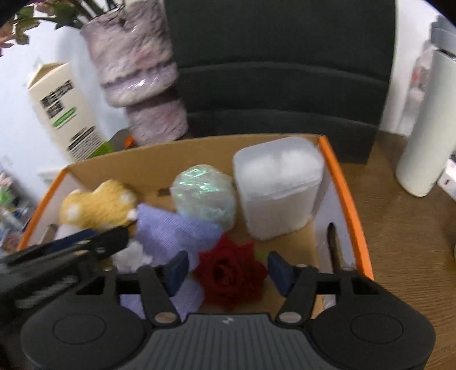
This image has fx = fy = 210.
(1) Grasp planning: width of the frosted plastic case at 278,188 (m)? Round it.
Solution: Maybe 0.07 m.
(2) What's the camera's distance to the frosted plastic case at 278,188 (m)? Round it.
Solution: Depth: 0.16 m.
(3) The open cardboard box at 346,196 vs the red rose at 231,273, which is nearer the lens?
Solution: That's the open cardboard box.
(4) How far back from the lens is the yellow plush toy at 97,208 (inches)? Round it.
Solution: It's roughly 8 in from the lens.
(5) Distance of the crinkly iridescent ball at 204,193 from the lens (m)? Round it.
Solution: 0.19 m, roughly.
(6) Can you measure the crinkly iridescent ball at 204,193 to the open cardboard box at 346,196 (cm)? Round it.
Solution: Around 12 cm.
